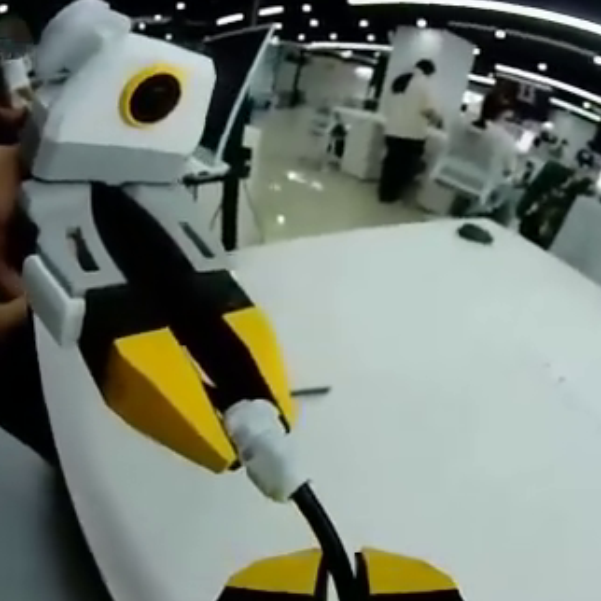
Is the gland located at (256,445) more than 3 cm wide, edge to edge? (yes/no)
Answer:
no
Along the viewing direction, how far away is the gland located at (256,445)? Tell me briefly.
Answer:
11.1 cm or so.
